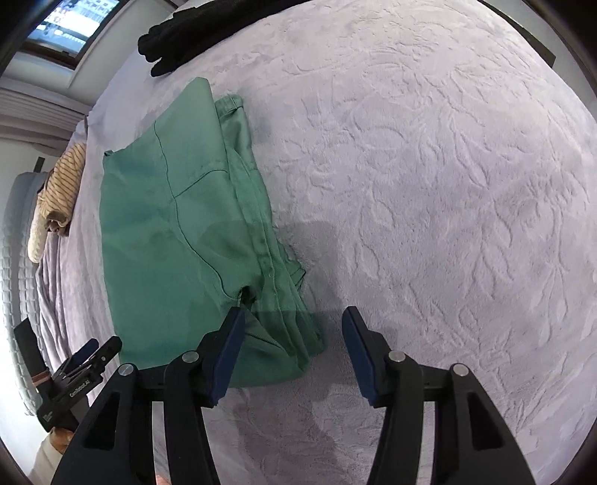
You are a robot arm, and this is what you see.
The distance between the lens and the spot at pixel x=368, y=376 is 7.3cm.
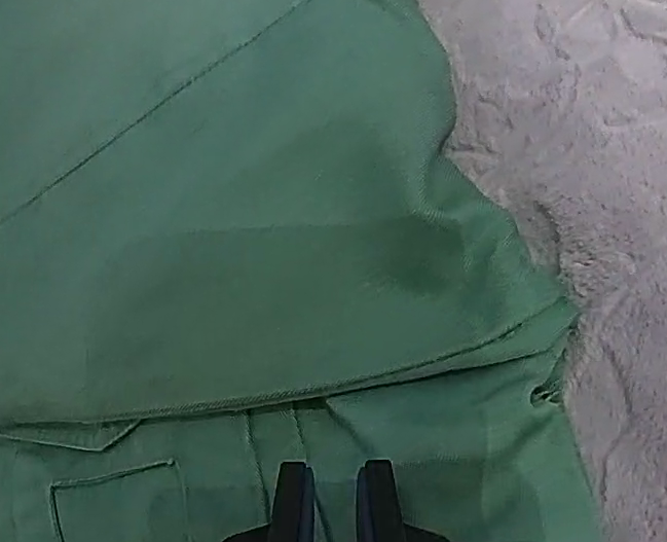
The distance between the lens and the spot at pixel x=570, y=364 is 13.1cm.
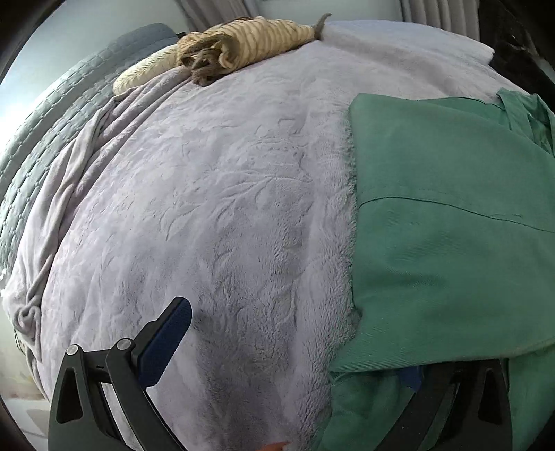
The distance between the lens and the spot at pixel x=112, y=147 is 44.2cm.
